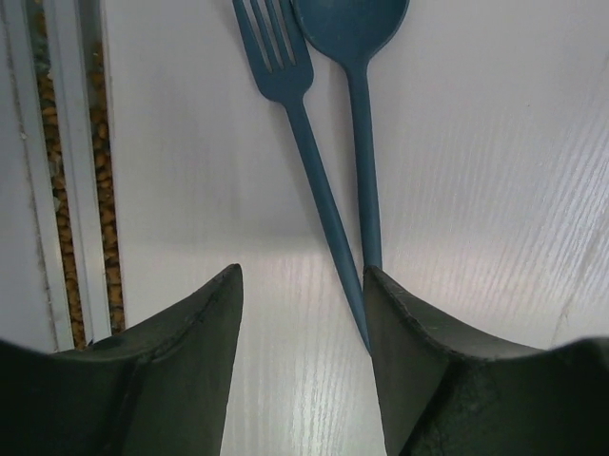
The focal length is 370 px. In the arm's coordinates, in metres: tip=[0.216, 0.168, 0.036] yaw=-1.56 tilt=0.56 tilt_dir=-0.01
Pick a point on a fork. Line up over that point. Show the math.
Fork: at (284, 81)
Spot straight below the gripper: (301, 252)
Error right in the image ≈ -0.005 m
Error up in the image ≈ 0.074 m
Image right, in the arm's axes = (cos(yaw), sin(yaw)) = (cos(-1.56), sin(-1.56)) = (0.011, -1.000)
Image up, in the arm's axes = (-sin(yaw), cos(yaw)) = (1.000, 0.011)
Move = error right × image right + error up × image up = -0.005 × (0.011, -1.000) + 0.074 × (1.000, 0.011) = (0.074, 0.006) m
Goal = tip + move = (0.216, 0.168) + (0.074, 0.006) = (0.290, 0.174) m
Distance to move = √(0.074² + 0.006²) = 0.074 m
Lined up to begin with (within 0.02 m)? 0.074 ≥ 0.02, so no
